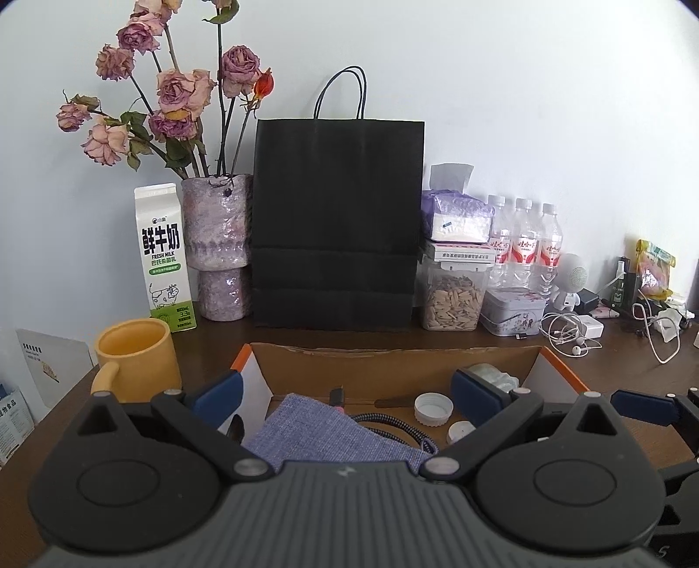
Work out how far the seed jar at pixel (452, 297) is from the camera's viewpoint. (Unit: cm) around 50.2 centimetres
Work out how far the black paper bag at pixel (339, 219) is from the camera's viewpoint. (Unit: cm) around 47.7 centimetres
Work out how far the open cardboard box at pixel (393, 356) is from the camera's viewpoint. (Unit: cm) around 32.4 centimetres
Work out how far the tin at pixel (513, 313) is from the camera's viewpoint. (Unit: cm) around 49.3 centimetres
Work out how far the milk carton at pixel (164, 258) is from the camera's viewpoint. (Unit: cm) around 43.6 centimetres
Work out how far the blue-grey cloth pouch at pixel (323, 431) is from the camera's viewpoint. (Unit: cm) around 20.8 centimetres
